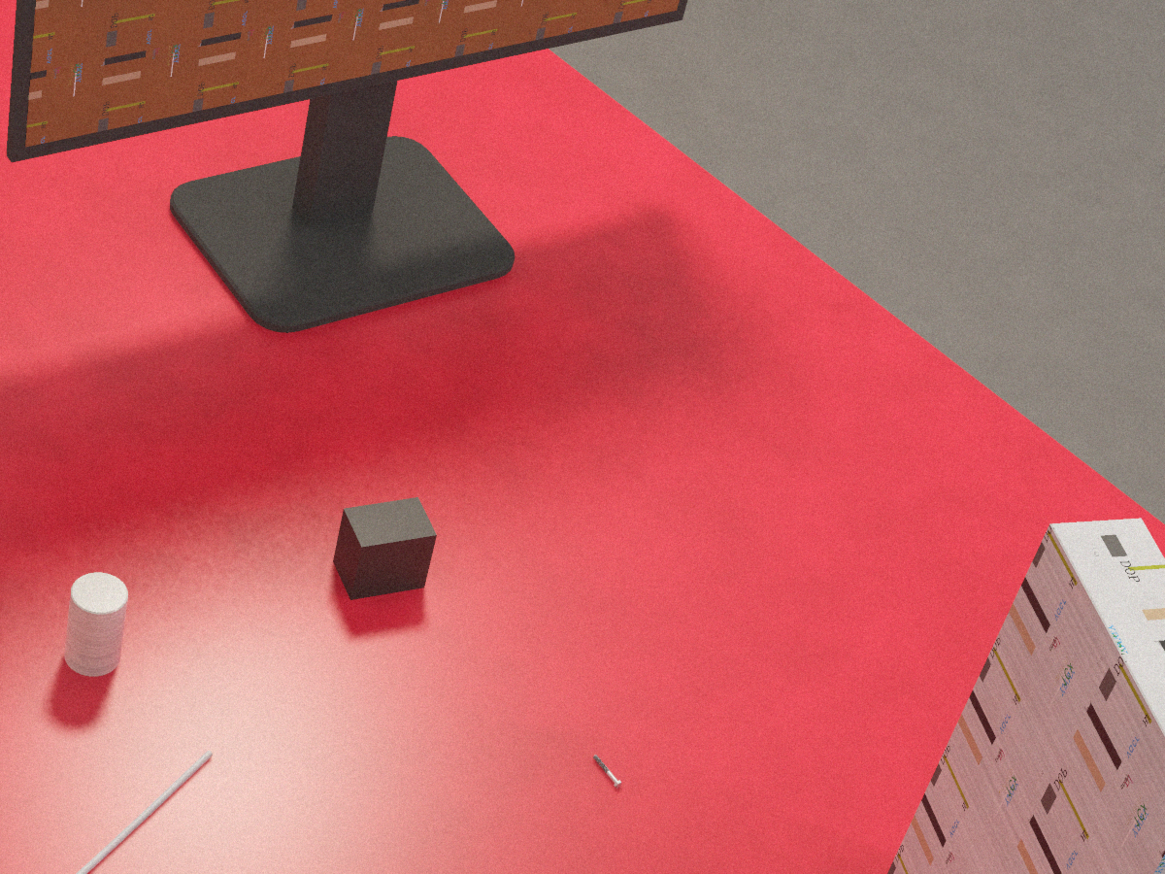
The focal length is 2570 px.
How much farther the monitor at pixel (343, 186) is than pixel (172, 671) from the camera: 0.31 meters.
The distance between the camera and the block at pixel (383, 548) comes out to 1.62 meters.
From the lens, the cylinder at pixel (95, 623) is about 1.52 meters away.
